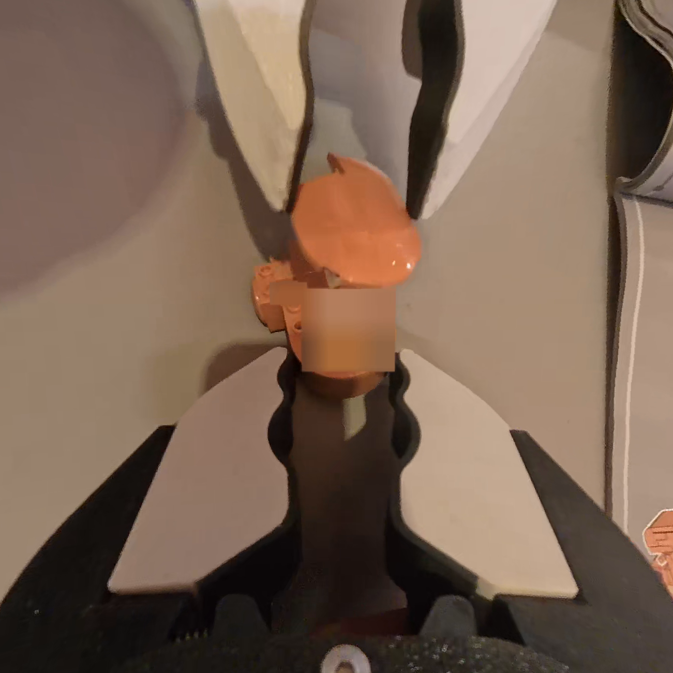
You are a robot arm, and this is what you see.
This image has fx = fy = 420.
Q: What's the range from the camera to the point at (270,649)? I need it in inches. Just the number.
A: 1.9
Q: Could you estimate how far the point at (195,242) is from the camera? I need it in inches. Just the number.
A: 6.4
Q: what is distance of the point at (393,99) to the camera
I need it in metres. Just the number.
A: 0.192
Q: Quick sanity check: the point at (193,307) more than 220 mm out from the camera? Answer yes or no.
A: No.
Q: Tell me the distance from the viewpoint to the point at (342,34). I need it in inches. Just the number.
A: 8.0
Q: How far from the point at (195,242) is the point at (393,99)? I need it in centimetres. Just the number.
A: 10.6
